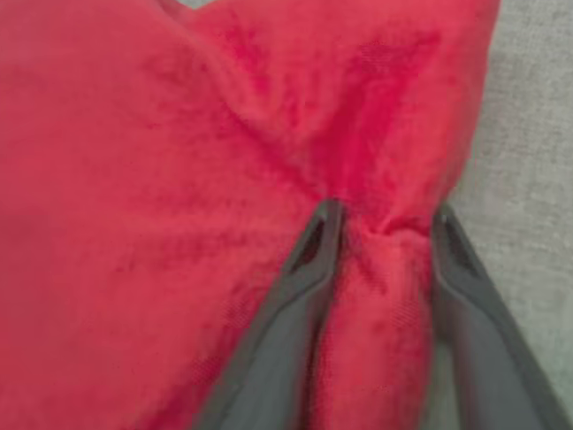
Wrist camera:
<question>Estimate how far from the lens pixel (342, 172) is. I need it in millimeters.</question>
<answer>That's 103 mm.</answer>
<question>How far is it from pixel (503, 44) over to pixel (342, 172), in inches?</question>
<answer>~2.6 in</answer>
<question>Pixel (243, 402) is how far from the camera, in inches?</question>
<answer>The camera is 2.6 in from pixel (243, 402).</answer>
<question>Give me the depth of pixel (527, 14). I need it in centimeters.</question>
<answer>12.0 cm from the camera.</answer>
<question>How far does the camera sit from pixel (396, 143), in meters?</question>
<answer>Approximately 0.093 m.</answer>
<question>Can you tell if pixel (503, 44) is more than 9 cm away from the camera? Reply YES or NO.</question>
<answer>YES</answer>
